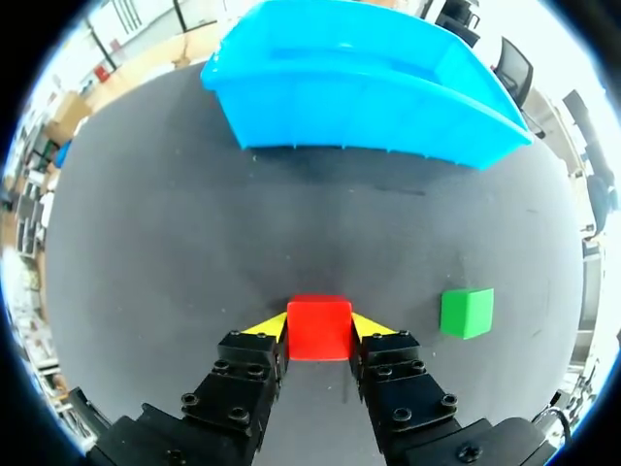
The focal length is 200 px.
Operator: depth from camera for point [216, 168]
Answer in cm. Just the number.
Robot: 12.7
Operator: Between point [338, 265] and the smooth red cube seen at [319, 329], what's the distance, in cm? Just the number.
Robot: 4.2
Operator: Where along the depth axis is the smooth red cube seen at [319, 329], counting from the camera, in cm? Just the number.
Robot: 9.1
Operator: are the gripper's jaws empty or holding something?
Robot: holding something
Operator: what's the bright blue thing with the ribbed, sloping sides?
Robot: it's a blue plastic bin.
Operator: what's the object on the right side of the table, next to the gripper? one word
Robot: cube
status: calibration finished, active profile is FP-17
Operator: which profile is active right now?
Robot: the active profile is FP-17.
